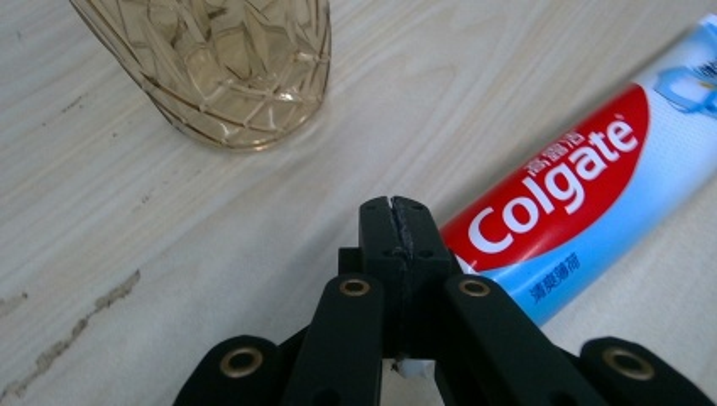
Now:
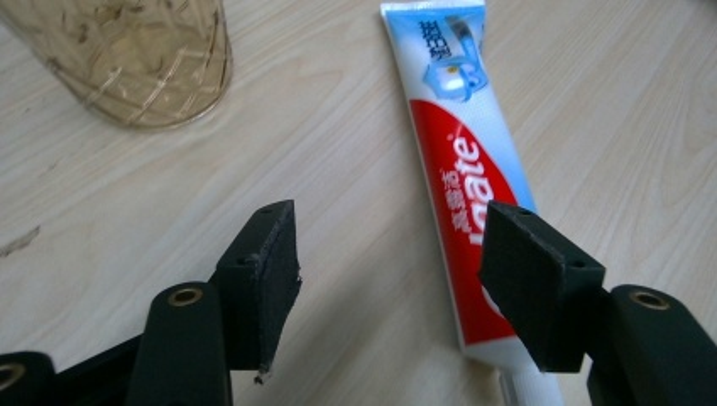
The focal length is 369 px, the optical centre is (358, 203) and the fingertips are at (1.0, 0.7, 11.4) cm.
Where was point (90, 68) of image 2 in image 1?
[190, 83]
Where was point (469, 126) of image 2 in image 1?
[654, 128]
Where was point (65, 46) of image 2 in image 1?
[166, 59]
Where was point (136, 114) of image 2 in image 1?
[234, 133]
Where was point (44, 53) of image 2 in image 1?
[139, 69]
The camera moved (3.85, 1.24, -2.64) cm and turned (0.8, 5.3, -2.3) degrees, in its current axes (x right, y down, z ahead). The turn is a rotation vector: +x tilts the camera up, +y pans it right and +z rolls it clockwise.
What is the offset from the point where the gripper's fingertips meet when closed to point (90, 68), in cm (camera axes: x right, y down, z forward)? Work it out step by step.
In image 1: (190, 83)
Lens distortion: small
With the camera's turn undone = (190, 83) rotated by (-0.8, -5.3, 2.3) degrees = (153, 75)
Shift in x = 153 - 90 = 63 px
Pixels from centre = 153 - 358 = -205 px
Depth = (focal length * move right - pixels from centre * move ahead) / shift = (369 * 3.85 - (-205) * (-2.64)) / 63 = (1420.65 - 541.2) / 63 = 879.45 / 63 = 14.0 cm
Right of the camera ~ -10.3 cm
Down from the camera ~ -5.2 cm
Offset = (right, down, depth) - fingertips = (-10.3, -5.2, 14.0) - (1.0, 0.7, 11.4) = (-11.3, -5.9, 2.6) cm
Between the fingers? no
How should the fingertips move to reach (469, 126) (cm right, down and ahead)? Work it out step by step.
In image 1: (654, 128)
Lens distortion: small
With the camera's turn undone = (654, 128) rotated by (-0.8, -5.3, 2.3) degrees = (603, 149)
Shift in x = 603 - 469 = 134 px
Pixels from centre = 603 - 358 = 245 px
Depth = (focal length * move right - pixels from centre * move ahead) / shift = (369 * 3.85 - 245 * (-2.64)) / 134 = (1420.65 - (-646.8)) / 134 = 2067.45 / 134 = 15.4 cm
Right of the camera = (x - centre x) * depth / focal length = (469 - 358) * 15.4 / 369 = 4.6 cm
Down from the camera = (y - centre y) * depth / focal length = (126 - 203) * 15.4 / 369 = -3.2 cm
Offset = (right, down, depth) - fingertips = (4.6, -3.2, 15.4) - (1.0, 0.7, 11.4) = (3.6, -3.9, 4.0) cm
Between the fingers? no
